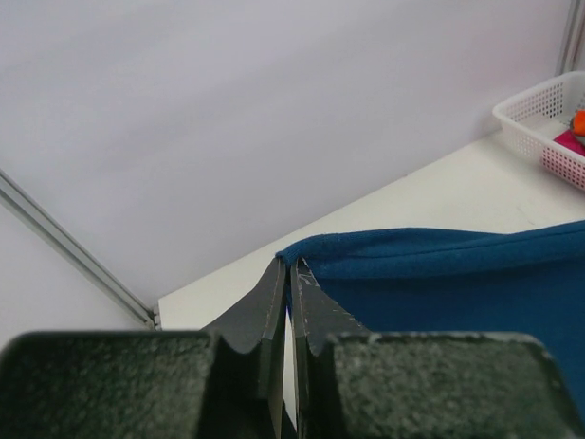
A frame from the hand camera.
The camera's distance to the surface at (358, 110) is greater than its distance to the surface at (149, 375) by 0.757 m.
The straight-line distance between the surface at (149, 375) and the surface at (519, 75) is 1.092 m.
From the look of it, the surface at (208, 82) is 0.642 m from the camera.
The range from the camera to the surface at (151, 199) is 0.736 m.
Looking at the surface at (109, 410) and the surface at (519, 75), the camera sits closer to the surface at (109, 410).
A straight line from the surface at (208, 82) to the surface at (358, 110) would be 0.321 m long.
The distance from the camera to the surface at (263, 28) is 0.623 m.
